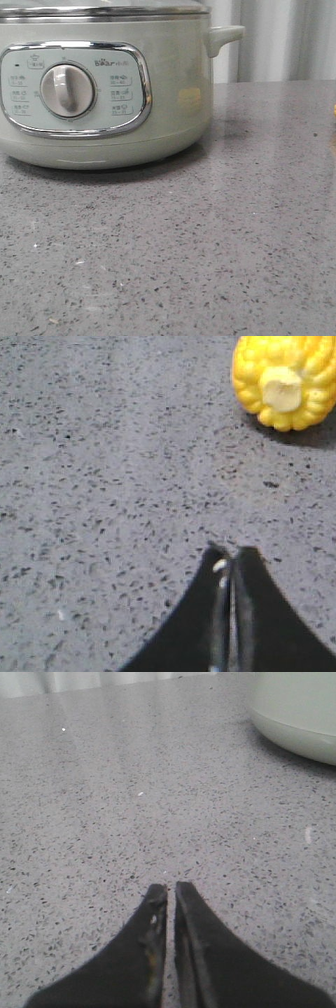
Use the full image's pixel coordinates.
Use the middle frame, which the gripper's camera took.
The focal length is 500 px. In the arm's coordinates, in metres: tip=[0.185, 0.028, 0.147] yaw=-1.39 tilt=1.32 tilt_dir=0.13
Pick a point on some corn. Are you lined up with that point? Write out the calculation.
Corn: pixel (296, 343)
Going straight down, the gripper lands at: (212, 669)
Offset right in the image ~ 0.026 m
Offset up in the image ~ 0.118 m
Image right, in the arm's axes = (cos(yaw), sin(yaw)) = (cos(-1.39), sin(-1.39)) = (0.180, -0.984)
Image up, in the arm's axes = (-sin(yaw), cos(yaw)) = (0.984, 0.180)
Move = offset right * image right + offset up * image up = 0.026 * (0.180, -0.984) + 0.118 * (0.984, 0.180) = (0.121, -0.004) m
Goal = tip + move = (0.185, 0.028) + (0.121, -0.004) = (0.306, 0.024) m
Distance to move = sqrt(0.121**2 + (-0.004)**2) = 0.121 m
Lined up (within 0.02 m)? 0.121 >= 0.02, so no
